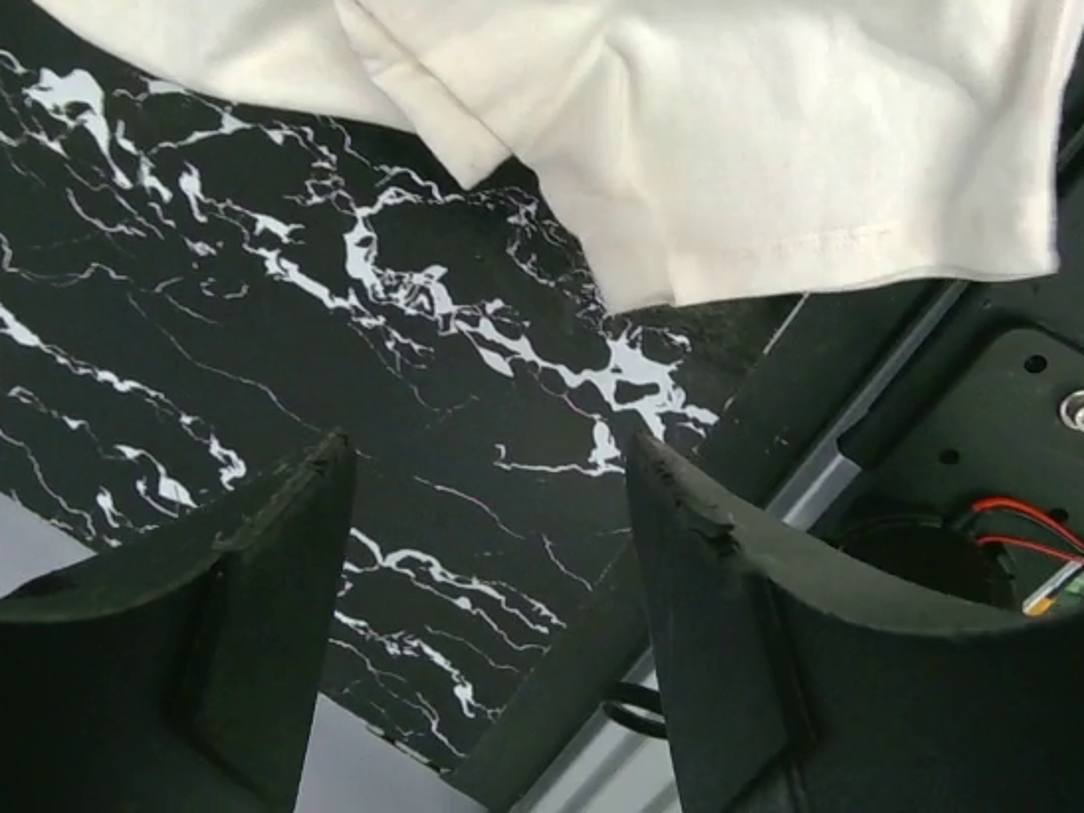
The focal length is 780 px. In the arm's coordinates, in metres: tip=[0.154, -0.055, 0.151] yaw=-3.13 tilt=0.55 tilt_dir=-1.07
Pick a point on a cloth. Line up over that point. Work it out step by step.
Cloth: at (769, 78)
Where the gripper would land: (605, 255)
Gap right in the picture ≈ 0.048 m
Gap up in the picture ≈ 0.062 m
Picture right, in the arm's axes = (cos(yaw), sin(yaw)) = (cos(-3.13), sin(-3.13)) = (-1.000, -0.012)
Picture up, in the arm's axes = (-sin(yaw), cos(yaw)) = (0.012, -1.000)
Move = gap right * picture right + gap up * picture up = 0.048 * (-1.000, -0.012) + 0.062 * (0.012, -1.000) = (-0.047, -0.063) m
Goal = tip + move = (0.154, -0.055) + (-0.047, -0.063) = (0.107, -0.118) m
Length of the move = sqrt((-0.047)^2 + (-0.063)^2) = 0.079 m
Lined up before the move (within 0.02 m)? 0.079 >= 0.02, so no
